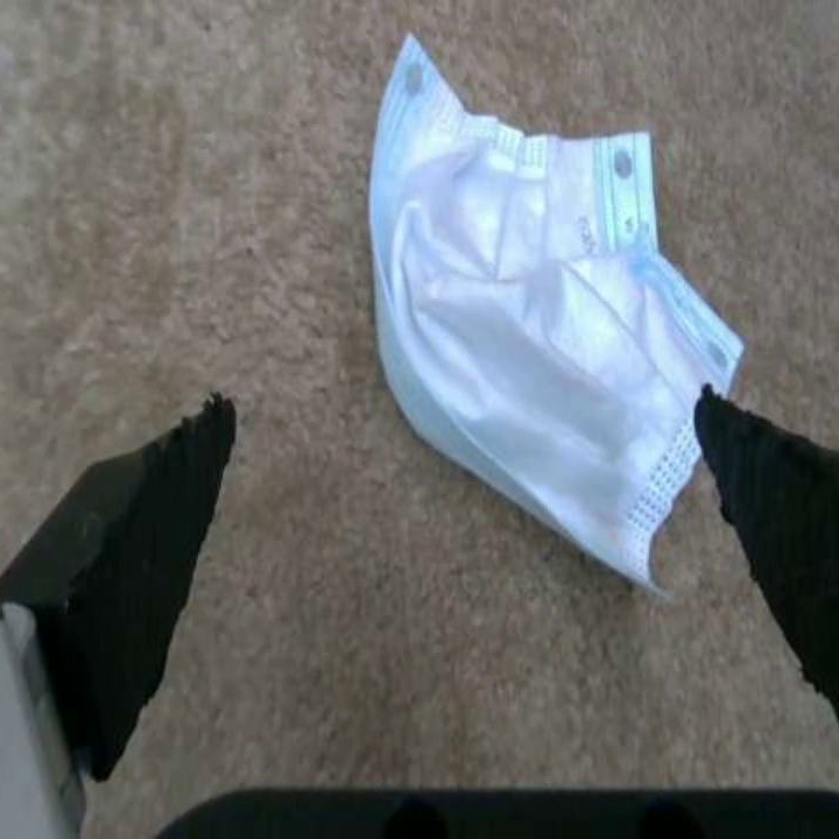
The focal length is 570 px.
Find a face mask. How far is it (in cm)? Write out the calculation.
Location: (544, 362)
Edge pixels: (371, 248), (726, 393)
Span in pixels = √((726 - 371)² + (393 - 248)²) = 383 px
Physical span ≈ 10.6 cm
Distance = focal length × physical span / span in pixels = 570 × 10.6 / 383 = 15.8 cm
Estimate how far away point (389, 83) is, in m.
0.17
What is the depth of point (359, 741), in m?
0.13
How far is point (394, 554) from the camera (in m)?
0.14
